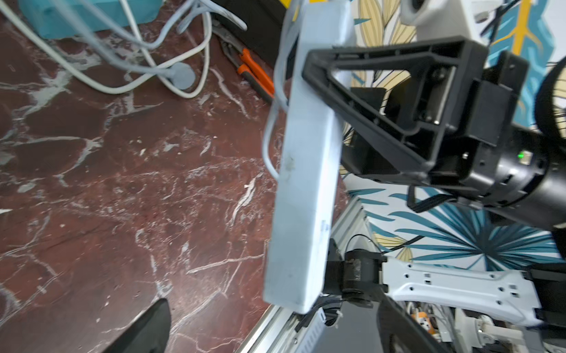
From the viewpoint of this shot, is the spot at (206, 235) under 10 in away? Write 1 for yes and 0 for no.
0
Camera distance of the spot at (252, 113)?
Depth: 489 mm.
